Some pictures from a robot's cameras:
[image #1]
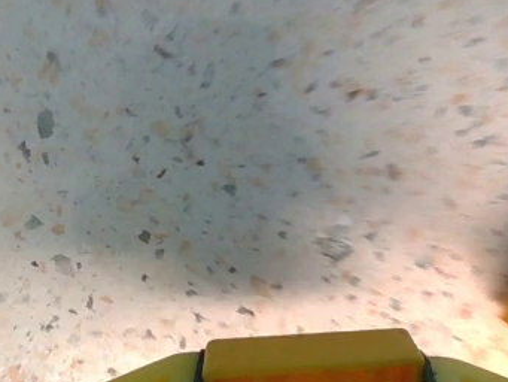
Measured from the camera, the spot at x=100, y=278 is 12 centimetres away.
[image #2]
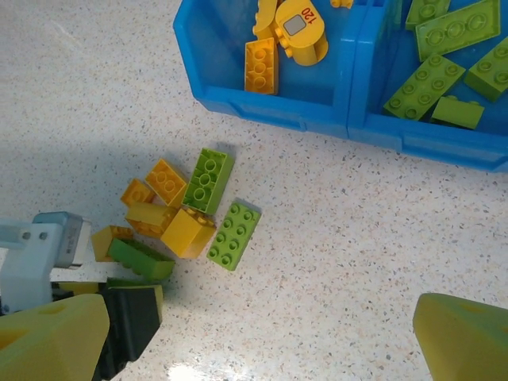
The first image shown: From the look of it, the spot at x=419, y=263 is 13 centimetres from the camera.
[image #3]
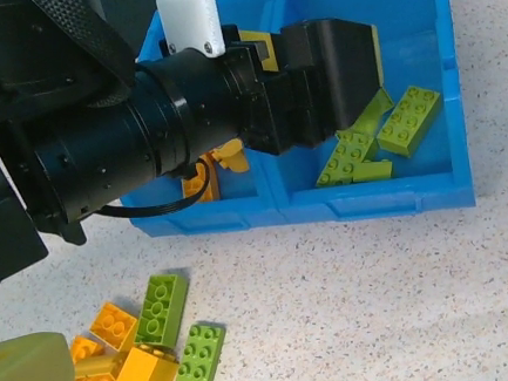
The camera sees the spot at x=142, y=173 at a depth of 22 centimetres.
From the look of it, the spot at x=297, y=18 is 45 centimetres from the camera.
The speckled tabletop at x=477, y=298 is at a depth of 33 centimetres.
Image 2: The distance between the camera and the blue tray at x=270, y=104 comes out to 27 centimetres.
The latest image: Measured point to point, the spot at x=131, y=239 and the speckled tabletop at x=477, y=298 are 35 centimetres apart.
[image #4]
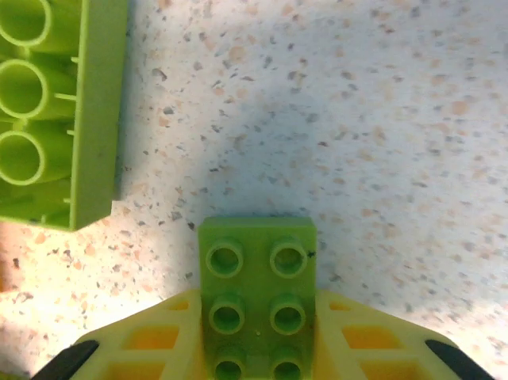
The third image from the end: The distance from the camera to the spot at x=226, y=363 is 29 centimetres.
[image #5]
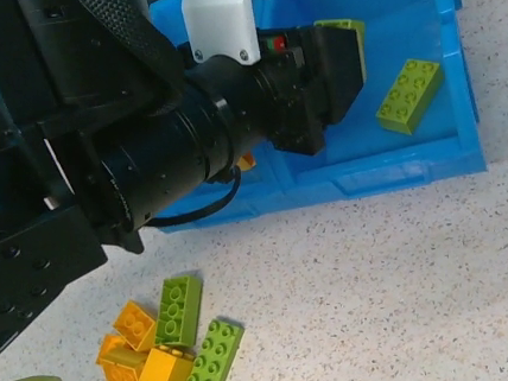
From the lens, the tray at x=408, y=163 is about 33 centimetres away.
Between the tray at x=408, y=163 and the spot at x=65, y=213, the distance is 23 centimetres.
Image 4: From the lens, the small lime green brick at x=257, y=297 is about 9 centimetres away.
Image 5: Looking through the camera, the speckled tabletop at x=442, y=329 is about 31 centimetres away.
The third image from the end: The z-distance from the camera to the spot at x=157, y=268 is 48 centimetres.
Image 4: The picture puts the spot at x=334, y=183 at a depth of 9 centimetres.
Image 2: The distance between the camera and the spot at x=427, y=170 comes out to 27 centimetres.
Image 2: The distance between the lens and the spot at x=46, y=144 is 45 centimetres.
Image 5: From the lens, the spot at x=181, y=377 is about 39 centimetres away.
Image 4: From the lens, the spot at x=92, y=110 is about 7 centimetres away.
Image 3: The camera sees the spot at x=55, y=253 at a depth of 56 centimetres.
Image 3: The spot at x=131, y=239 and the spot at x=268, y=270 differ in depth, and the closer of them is the spot at x=268, y=270.
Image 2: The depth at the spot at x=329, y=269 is 28 centimetres.
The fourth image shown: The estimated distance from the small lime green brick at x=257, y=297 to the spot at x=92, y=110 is 6 centimetres.
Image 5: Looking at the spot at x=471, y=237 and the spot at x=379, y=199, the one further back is the spot at x=379, y=199.
